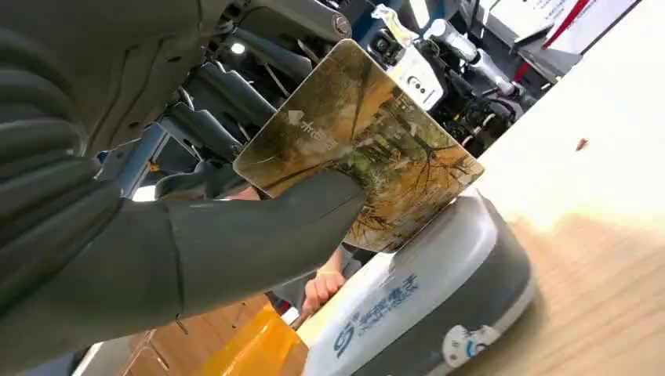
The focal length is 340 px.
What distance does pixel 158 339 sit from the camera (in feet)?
0.703

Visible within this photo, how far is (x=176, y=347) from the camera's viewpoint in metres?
0.222

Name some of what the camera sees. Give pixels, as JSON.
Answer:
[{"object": "card", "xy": [368, 150]}, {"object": "sensor", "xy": [423, 305]}]

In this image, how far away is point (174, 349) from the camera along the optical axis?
0.724 feet

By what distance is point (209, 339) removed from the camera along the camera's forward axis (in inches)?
9.77

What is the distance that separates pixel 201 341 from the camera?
0.241 meters
